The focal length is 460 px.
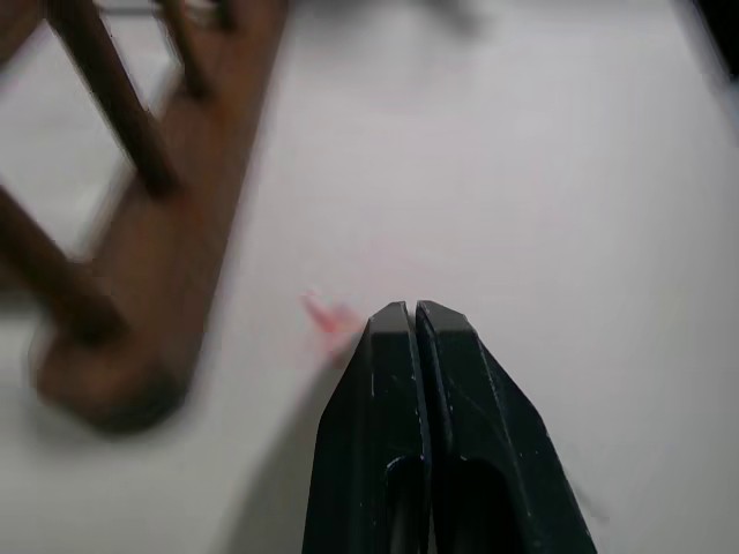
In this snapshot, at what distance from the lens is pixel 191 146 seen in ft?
0.369

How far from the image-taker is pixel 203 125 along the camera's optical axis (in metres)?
0.117

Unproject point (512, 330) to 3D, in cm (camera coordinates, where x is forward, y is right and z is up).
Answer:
(10.6, 3.3, -1.2)

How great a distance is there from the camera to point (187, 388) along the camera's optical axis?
0.093 meters

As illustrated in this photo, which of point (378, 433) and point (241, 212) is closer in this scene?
point (378, 433)

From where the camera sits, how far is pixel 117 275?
0.295ft

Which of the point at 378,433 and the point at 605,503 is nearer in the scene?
the point at 378,433

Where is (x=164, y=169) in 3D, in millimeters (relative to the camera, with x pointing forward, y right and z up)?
(98, -44, 24)

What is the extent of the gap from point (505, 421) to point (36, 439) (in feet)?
0.287

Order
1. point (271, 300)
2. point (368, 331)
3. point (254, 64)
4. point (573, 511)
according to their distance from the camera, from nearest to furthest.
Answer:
point (573, 511) → point (368, 331) → point (271, 300) → point (254, 64)

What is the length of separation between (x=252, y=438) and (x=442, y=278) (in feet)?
0.186

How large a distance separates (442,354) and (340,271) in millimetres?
46

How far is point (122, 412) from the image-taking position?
0.083m

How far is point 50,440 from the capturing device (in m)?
0.087

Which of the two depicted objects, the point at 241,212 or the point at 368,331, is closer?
the point at 368,331

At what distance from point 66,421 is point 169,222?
4.5cm

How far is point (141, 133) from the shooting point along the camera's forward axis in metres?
0.089

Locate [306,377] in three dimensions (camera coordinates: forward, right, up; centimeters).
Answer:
(9.8, -1.3, -2.1)

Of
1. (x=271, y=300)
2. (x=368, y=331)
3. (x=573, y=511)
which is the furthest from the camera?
(x=271, y=300)

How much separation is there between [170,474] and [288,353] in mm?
32

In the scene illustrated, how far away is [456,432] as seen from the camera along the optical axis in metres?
0.062

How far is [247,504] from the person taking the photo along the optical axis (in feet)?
0.276

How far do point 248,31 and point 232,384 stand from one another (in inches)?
4.53
